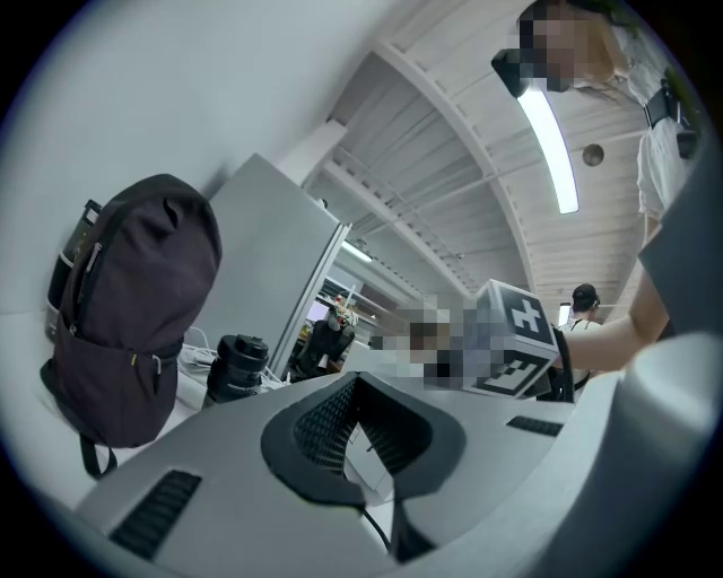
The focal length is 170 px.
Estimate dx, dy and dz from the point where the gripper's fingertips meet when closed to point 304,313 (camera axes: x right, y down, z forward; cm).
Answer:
(-23.5, 5.3, 57.2)

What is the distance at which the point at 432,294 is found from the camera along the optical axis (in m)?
4.031

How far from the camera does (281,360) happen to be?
62.2 cm

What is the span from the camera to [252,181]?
1.704ft

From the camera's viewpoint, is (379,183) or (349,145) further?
(379,183)

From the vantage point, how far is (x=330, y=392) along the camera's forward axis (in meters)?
0.079

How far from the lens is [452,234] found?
2346 millimetres

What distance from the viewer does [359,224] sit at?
3.076 m

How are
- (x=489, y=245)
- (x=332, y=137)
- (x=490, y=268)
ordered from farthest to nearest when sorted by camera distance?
(x=490, y=268), (x=489, y=245), (x=332, y=137)

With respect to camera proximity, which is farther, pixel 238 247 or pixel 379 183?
pixel 379 183

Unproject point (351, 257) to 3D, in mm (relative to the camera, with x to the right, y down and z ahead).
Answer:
(-180, -705, 4015)

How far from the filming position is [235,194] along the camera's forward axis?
1.607 ft

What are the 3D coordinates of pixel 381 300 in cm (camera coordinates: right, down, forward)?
(56.9, 35.0, 441.4)

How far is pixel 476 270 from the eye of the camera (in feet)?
9.385

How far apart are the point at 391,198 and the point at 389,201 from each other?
0.277ft

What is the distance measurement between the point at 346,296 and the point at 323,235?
9.894ft

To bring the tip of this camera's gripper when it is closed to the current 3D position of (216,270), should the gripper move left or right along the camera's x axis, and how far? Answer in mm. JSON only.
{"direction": "left", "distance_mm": 286}

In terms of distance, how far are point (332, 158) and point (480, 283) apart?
3572 millimetres

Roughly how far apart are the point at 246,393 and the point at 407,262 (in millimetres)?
3722

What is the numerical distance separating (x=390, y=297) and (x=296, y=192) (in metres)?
4.041

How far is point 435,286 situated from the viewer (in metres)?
4.142

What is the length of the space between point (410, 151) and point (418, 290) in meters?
3.572

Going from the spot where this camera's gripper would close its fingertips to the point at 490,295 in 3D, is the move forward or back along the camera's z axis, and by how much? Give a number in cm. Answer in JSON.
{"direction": "forward", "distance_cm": 2.0}

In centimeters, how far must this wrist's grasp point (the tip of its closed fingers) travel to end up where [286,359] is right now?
65.0

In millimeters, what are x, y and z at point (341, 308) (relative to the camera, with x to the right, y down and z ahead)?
(-202, 243, 1928)

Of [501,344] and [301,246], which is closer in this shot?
[501,344]

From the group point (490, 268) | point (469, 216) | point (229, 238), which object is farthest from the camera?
point (490, 268)
